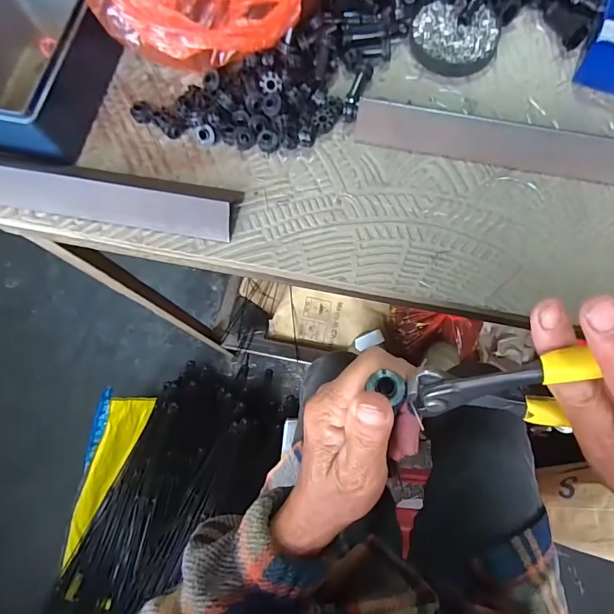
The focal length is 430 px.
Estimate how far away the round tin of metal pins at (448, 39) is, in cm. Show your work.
Opposite edges: (408, 39), (499, 39)
Actual size ≈ 8.7 cm
Size in pixels = 499 − 408 = 91 px
Distance = focal length × actual size / size in pixels = 430 × 8.7 / 91 = 41.1 cm
